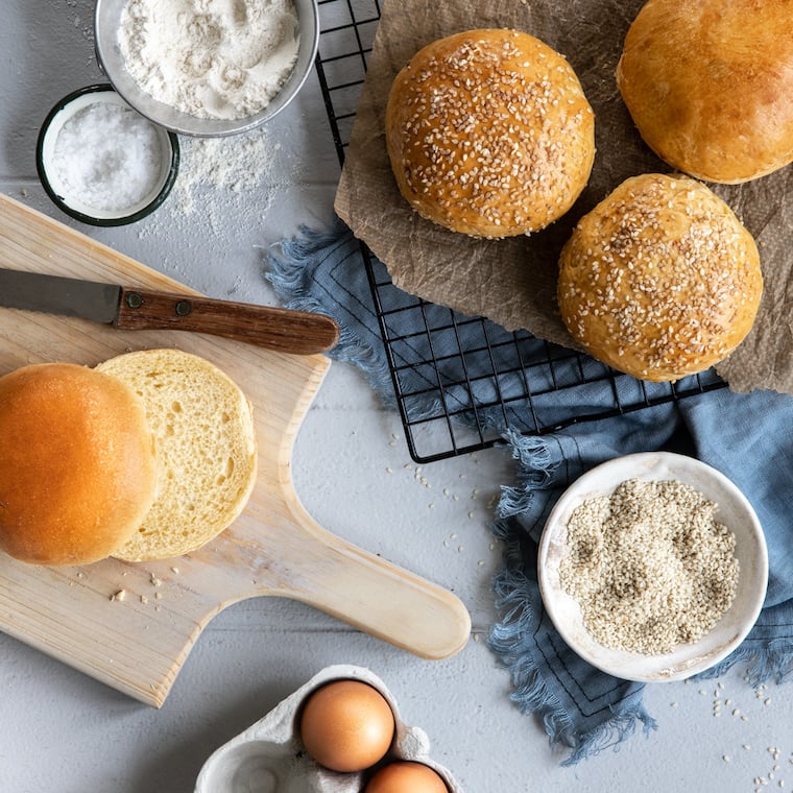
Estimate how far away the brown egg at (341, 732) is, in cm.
91.6
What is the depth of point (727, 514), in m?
0.950
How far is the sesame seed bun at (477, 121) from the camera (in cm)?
89.4
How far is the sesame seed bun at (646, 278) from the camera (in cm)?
89.5
